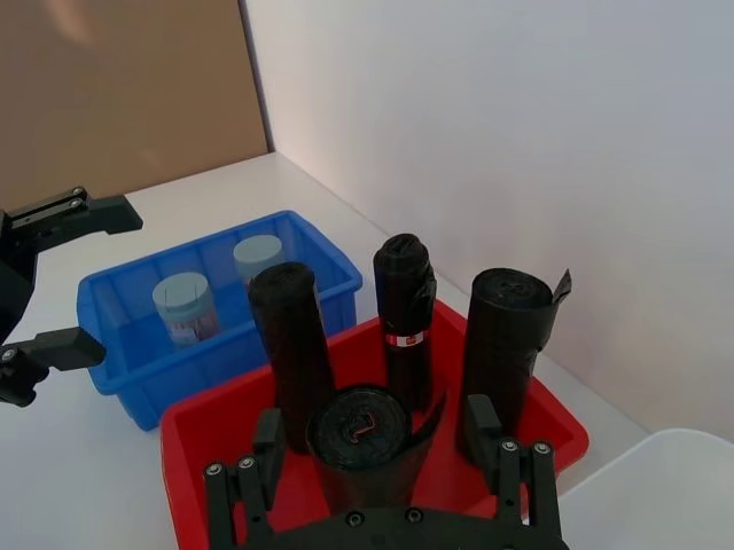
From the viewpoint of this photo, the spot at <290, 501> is 33 cm away.
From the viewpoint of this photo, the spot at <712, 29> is 23 cm away.
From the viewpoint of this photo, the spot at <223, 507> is 13 cm away.
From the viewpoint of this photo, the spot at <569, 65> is 30 cm away.
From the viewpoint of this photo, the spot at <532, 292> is 26 cm away.
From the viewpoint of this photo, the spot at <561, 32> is 30 cm away.
